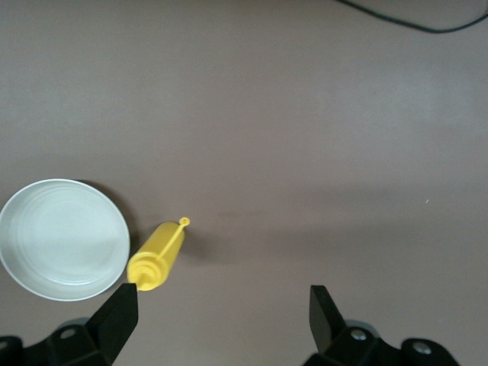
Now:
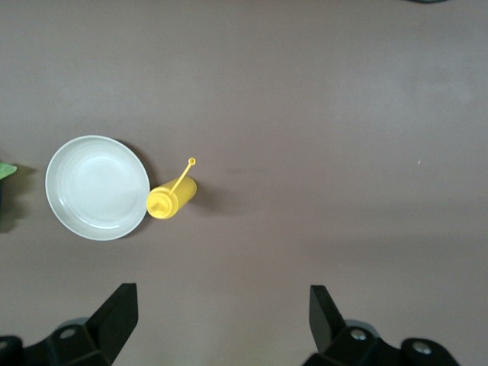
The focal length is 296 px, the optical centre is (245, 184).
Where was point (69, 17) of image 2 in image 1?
[22, 33]
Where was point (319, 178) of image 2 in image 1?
[322, 220]
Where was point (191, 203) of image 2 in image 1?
[177, 252]
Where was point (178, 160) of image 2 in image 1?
[163, 204]
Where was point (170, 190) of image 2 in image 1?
[157, 255]
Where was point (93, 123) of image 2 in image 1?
[57, 162]
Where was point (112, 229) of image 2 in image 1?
[83, 285]
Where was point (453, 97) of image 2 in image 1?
[462, 132]
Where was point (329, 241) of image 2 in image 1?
[333, 287]
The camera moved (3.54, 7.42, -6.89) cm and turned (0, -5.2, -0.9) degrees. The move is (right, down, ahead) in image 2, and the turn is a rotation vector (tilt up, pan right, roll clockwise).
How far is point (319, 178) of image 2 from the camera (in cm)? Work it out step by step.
Match in image 1: (322, 220)
Lens distortion: small
Corrected for the turn = (322, 220) rotated by (0, 5.2, 0.9) degrees = (351, 222)
Disparity in y = 222 - 178 = 44 px
Pixels from centre = 222 - 184 = 38 px
Depth = (focal length × move down - pixels from centre × move ahead) / disparity = (296 × 7.42 - 38 × (-6.89)) / 44 = (2196.32 - (-261.82)) / 44 = 2458.14 / 44 = 55.9 cm
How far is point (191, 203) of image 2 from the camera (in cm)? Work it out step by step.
Match in image 1: (177, 252)
Lens distortion: small
Corrected for the turn = (177, 252) rotated by (0, 5.2, 0.9) degrees = (204, 250)
Disparity in y = 250 - 203 = 47 px
Pixels from centre = 250 - 184 = 66 px
Depth = (focal length × move down - pixels from centre × move ahead) / disparity = (296 × 7.42 - 66 × (-6.89)) / 47 = (2196.32 - (-454.74)) / 47 = 2651.06 / 47 = 56.4 cm
